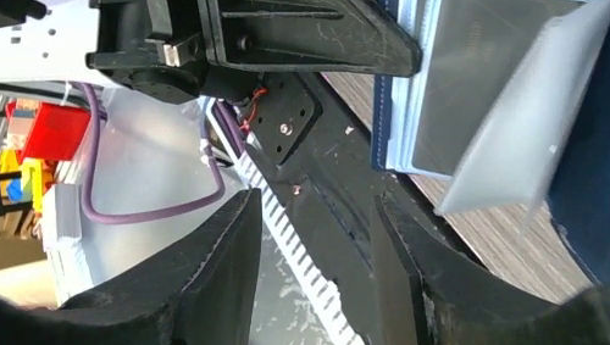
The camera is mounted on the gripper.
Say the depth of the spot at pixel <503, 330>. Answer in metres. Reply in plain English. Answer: Along the camera's viewing axis, the spot at pixel <503, 330> is 0.042 metres out.
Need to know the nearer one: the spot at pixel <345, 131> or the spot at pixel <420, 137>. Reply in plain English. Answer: Between the spot at pixel <420, 137> and the spot at pixel <345, 131>, the nearer to the camera turns out to be the spot at pixel <420, 137>.
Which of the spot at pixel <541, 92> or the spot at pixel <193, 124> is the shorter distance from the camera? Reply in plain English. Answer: Of the spot at pixel <541, 92> and the spot at pixel <193, 124>, nearest the camera position is the spot at pixel <541, 92>.
